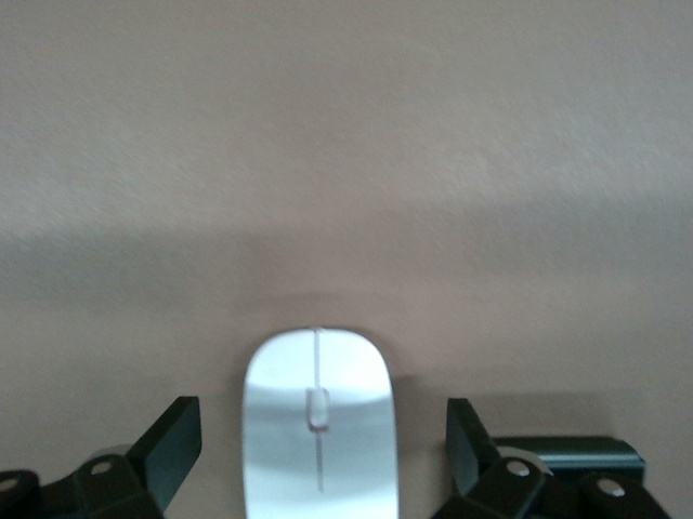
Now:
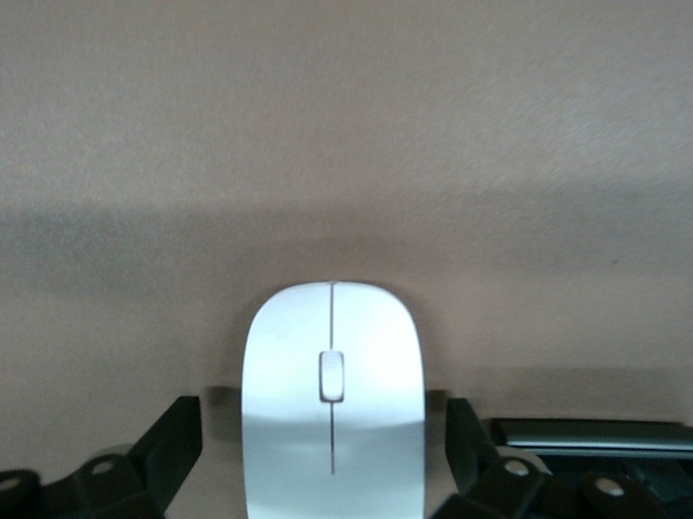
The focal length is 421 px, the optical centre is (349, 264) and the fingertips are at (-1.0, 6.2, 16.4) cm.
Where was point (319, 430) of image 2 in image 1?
[308, 454]
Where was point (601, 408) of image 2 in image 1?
[546, 427]
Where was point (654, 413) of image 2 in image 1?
[589, 430]
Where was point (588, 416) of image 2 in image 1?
[535, 434]
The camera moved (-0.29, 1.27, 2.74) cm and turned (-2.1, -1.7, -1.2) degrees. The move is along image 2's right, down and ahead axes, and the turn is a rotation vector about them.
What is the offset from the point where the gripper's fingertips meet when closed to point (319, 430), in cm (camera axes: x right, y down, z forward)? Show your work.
Match in image 1: (308, 454)
Lens distortion: small
Corrected for the turn = (308, 454) rotated by (2.1, 1.7, 1.2) degrees = (317, 435)
Shift in y = 435 - 430 = 5 px, too small to triangulate
Estimated depth ≈ 12.3 cm
Right of the camera = (x - centre x) * depth / focal length = (319 - 349) * 12.3 / 421 = -0.9 cm
Down from the camera = (y - centre y) * depth / focal length = (430 - 264) * 12.3 / 421 = 4.8 cm
Offset = (right, down, depth) - fingertips = (-0.9, 4.8, 12.3) - (-1.0, 6.2, 16.4) = (0.1, -1.4, -4.1) cm
Between the fingers? maybe
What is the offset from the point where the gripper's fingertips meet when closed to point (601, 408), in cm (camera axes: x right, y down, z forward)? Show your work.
Match in image 1: (546, 427)
Lens distortion: small
Corrected for the turn = (546, 427) rotated by (2.1, 1.7, 1.2) degrees = (555, 416)
Shift in x = 555 - 601 = -46 px
Pixels from centre = 555 - 349 = 206 px
Depth = (focal length * move right - pixels from centre * move ahead) / shift = (421 * (-0.29) - 206 * 2.74) / (-46) = (-122.09 - 564.44) / (-46) = -686.53 / (-46) = 14.9 cm
Right of the camera = (x - centre x) * depth / focal length = (601 - 349) * 14.9 / 421 = 8.9 cm
Down from the camera = (y - centre y) * depth / focal length = (408 - 264) * 14.9 / 421 = 5.1 cm
Offset = (right, down, depth) - fingertips = (8.9, 5.1, 14.9) - (-1.0, 6.2, 16.4) = (9.9, -1.1, -1.5) cm
Between the fingers? no
